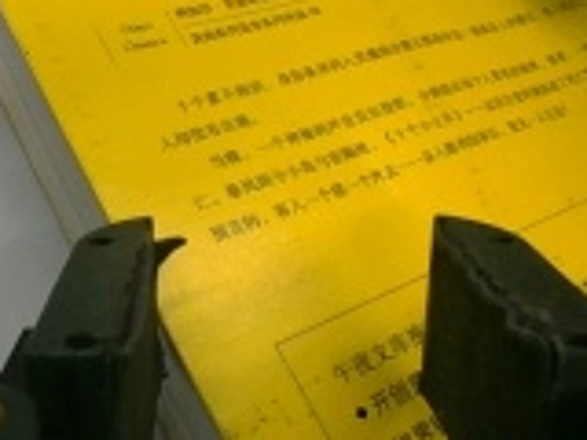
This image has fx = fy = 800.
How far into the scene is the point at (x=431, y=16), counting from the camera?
16.0 cm
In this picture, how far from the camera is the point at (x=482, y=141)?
14.7 cm
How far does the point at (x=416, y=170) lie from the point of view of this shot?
13.7 cm
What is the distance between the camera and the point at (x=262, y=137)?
12.9 cm
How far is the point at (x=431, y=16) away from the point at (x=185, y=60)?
5.5 cm
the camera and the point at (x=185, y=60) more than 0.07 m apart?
yep
